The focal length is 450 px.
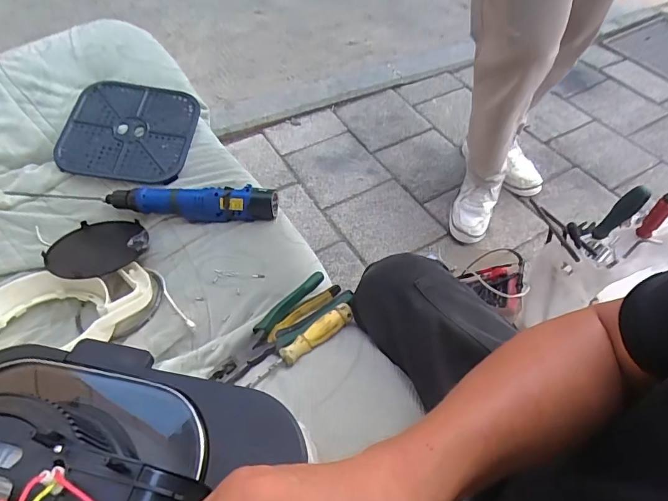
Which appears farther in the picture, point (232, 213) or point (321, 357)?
point (232, 213)

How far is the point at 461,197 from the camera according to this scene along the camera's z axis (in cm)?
114.8

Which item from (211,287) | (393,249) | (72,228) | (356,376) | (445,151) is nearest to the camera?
(356,376)

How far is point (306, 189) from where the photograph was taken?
1.235 meters

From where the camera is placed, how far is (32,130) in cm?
75.8

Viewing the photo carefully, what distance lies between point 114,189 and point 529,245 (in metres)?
0.967

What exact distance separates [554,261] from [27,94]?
995 mm

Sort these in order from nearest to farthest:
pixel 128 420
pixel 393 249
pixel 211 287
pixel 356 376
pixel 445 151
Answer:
pixel 128 420 → pixel 356 376 → pixel 211 287 → pixel 393 249 → pixel 445 151

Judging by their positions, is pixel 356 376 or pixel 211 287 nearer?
pixel 356 376

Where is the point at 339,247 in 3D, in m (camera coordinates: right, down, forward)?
(0.013, -0.007, 1.130)

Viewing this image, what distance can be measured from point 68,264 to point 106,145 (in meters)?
0.248

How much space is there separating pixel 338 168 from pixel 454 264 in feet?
1.641

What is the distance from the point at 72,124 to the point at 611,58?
1757mm

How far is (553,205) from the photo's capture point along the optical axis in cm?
124.7

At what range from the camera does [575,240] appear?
0.745m

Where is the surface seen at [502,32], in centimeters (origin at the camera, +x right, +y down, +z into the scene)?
(35.5, -45.8, 94.1)

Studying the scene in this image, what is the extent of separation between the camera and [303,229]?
1.163 meters

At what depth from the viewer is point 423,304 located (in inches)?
19.26

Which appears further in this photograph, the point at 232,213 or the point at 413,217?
the point at 413,217

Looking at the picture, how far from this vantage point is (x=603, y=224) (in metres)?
0.769

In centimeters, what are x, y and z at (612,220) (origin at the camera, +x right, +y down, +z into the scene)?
(46.7, -5.1, 75.2)

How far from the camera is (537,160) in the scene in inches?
51.73

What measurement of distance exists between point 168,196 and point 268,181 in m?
0.537
